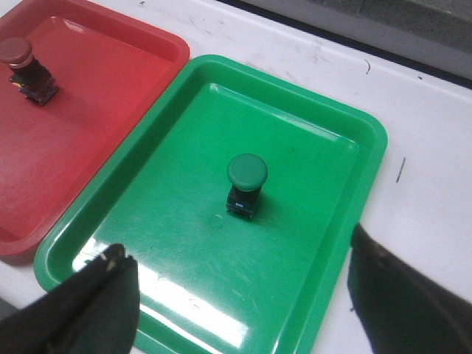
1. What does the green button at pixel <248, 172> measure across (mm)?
around 36 millimetres
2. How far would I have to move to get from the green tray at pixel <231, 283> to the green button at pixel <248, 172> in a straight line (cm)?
around 11.1 centimetres
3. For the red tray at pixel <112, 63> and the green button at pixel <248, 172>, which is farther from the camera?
the red tray
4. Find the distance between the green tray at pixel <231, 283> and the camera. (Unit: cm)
around 35.3 centimetres
